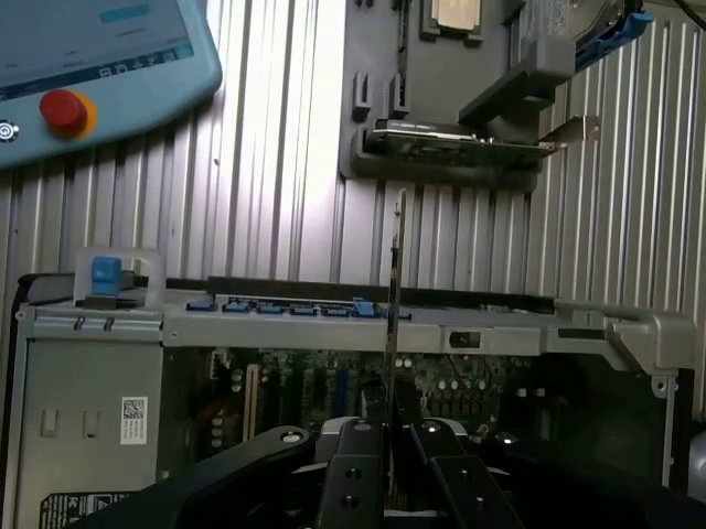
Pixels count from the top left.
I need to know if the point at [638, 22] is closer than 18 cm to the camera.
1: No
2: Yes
1

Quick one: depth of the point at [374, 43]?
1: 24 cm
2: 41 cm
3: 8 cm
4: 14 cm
2

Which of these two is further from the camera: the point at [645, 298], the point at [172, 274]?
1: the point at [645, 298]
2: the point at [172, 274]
1

